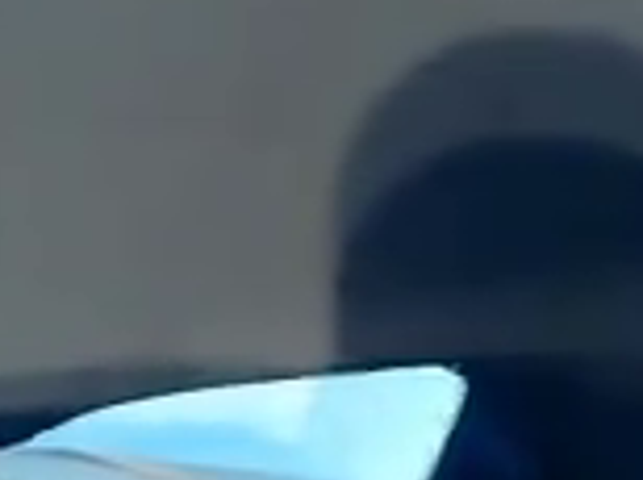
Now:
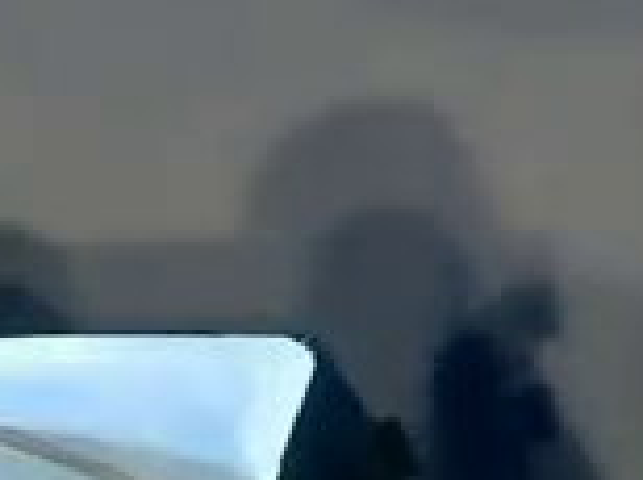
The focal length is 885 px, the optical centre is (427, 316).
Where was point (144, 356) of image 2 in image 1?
moved
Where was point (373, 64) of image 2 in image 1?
out of view
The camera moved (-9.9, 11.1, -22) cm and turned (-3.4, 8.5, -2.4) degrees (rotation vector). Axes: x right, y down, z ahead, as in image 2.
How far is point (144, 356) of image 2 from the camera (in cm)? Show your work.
In image 1: it moved, so can't triangulate
Depth ~ 11.7 cm
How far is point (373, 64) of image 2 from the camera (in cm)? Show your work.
In image 1: out of view, so can't triangulate
Depth ~ 36.4 cm
